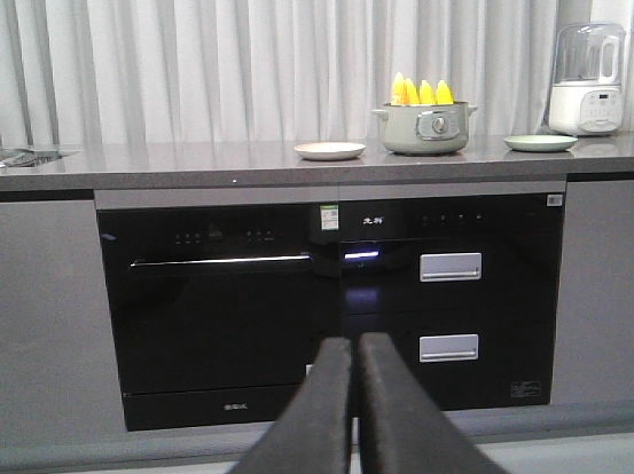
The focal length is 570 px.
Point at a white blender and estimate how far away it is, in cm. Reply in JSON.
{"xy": [588, 81], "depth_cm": 186.8}
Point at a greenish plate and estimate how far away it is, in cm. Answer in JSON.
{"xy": [541, 144], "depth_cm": 154.8}
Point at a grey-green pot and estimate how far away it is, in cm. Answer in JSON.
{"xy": [424, 128], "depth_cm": 148.6}
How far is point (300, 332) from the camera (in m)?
1.513
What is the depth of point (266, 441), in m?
0.076
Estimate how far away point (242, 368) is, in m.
1.523
